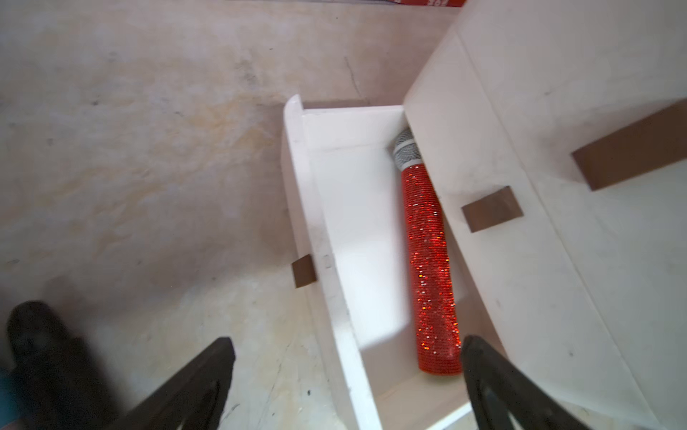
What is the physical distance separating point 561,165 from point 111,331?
31.9 cm

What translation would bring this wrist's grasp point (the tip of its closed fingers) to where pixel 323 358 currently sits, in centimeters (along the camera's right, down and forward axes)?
(-2.1, 7.1, 11.9)

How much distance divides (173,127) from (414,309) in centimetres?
29.3

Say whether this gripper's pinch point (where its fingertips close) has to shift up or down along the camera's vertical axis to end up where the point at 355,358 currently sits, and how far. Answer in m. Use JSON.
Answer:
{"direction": "down", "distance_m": 0.040}

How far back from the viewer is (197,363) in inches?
3.03

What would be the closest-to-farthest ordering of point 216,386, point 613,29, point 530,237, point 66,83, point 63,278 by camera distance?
point 216,386 → point 613,29 → point 530,237 → point 63,278 → point 66,83

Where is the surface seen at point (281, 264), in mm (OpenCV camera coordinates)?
(-63, 47, 232)

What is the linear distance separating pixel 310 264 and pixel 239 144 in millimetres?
155

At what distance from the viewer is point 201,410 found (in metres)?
0.080

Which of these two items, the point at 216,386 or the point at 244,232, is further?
the point at 244,232

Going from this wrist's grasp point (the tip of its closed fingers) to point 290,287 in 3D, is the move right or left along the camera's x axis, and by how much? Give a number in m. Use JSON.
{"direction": "left", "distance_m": 0.054}

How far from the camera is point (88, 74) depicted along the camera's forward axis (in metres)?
0.233

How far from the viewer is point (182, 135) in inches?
9.51

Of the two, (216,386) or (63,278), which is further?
(63,278)

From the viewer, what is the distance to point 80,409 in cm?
15.2

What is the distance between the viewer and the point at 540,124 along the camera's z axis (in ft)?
0.448

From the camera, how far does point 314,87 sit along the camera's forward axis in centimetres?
30.9

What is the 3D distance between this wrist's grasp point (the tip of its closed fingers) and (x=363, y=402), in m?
0.087

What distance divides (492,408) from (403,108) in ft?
0.740

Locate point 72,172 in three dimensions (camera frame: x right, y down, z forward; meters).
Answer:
(-0.234, -0.032, 0.205)

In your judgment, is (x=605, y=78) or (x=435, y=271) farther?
(x=435, y=271)

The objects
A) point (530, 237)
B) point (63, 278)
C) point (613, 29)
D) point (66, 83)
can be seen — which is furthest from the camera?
point (66, 83)

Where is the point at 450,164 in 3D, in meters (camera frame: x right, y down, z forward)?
(0.085, -0.037, 0.199)

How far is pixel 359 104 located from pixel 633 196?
273mm

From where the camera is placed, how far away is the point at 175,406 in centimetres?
6.5

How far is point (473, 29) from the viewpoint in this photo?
16.0 cm

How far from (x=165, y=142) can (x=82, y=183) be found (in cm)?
7.0
